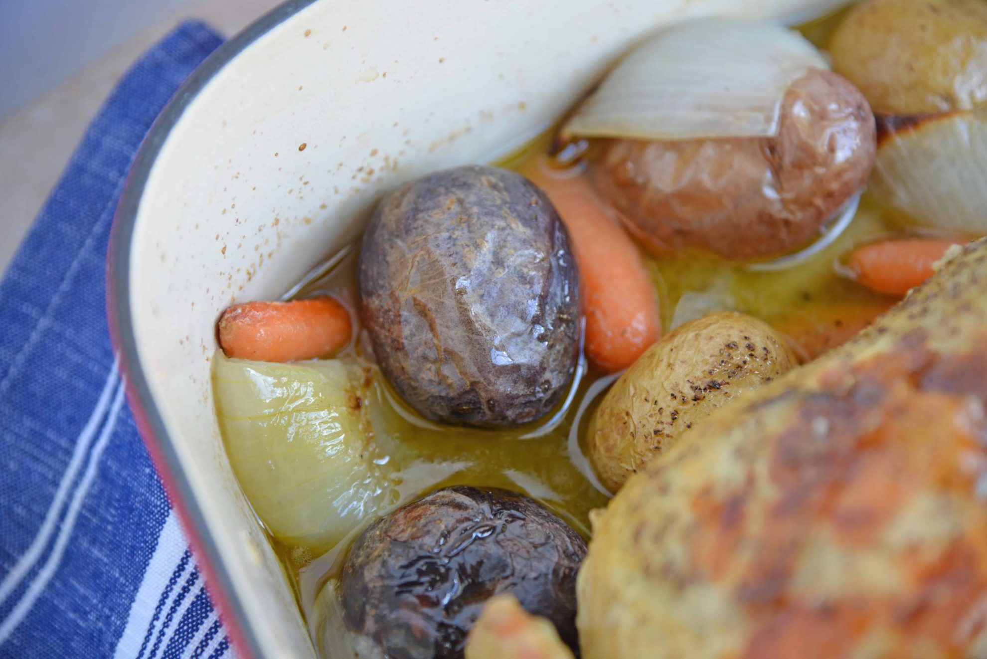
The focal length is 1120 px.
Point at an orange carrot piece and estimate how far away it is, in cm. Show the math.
Pixel: (603, 271)
Edge pixels: (546, 159), (637, 356)
Size in pixels = sqrt((637 - 546)**2 + (356 - 159)**2) = 217 px
Actual size ~ 4.5 cm
Distance from the camera = focal length * actual size / size in pixels = 1120 * 4.5 / 217 = 23.2 cm
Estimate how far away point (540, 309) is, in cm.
21.0
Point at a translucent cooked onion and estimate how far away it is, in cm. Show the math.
Pixel: (699, 83)
Edge pixels: (563, 128), (819, 53)
Size in pixels = sqrt((819 - 563)**2 + (128 - 53)**2) = 267 px
Actual size ~ 5.4 cm
Distance from the camera = focal length * actual size / size in pixels = 1120 * 5.4 / 267 = 22.7 cm
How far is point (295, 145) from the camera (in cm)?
20.8
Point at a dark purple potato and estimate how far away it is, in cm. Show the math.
Pixel: (472, 297)
Edge pixels: (442, 173), (501, 425)
Size in pixels = sqrt((501 - 442)**2 + (425 - 173)**2) = 259 px
Actual size ~ 4.9 cm
Distance from the camera = focal length * actual size / size in pixels = 1120 * 4.9 / 259 = 21.2 cm
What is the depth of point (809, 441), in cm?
16.1
